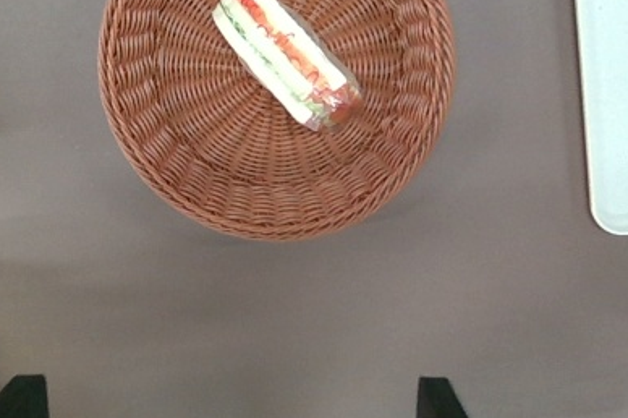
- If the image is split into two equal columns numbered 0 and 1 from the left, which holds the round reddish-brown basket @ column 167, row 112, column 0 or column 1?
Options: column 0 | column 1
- column 0
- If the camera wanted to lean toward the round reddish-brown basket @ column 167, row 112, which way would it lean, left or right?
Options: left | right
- left
